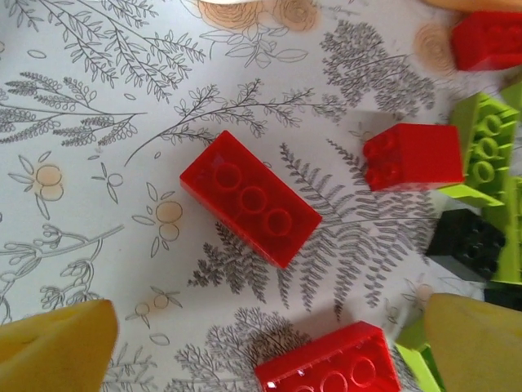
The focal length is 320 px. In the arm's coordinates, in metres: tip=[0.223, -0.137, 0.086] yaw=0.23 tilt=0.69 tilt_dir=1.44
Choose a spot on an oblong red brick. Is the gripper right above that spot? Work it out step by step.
Oblong red brick: at (250, 209)
Going straight down, the gripper lands at: (229, 290)
Gap right in the picture ≈ 0.006 m
Gap up in the picture ≈ 0.039 m
Picture right, in the arm's axes = (cos(yaw), sin(yaw)) = (cos(0.23), sin(0.23)) = (0.974, 0.228)
Picture up, in the arm's axes = (-sin(yaw), cos(yaw)) = (-0.228, 0.974)
Move = gap right * picture right + gap up * picture up = 0.006 * (0.974, 0.228) + 0.039 * (-0.228, 0.974) = (-0.003, 0.039) m
Target = tip + move = (0.223, -0.137) + (-0.003, 0.039) = (0.220, -0.098) m
Length of the move = sqrt((-0.003)^2 + 0.039^2) = 0.039 m
Lined up (within 0.02 m)? 0.039 >= 0.02, so no
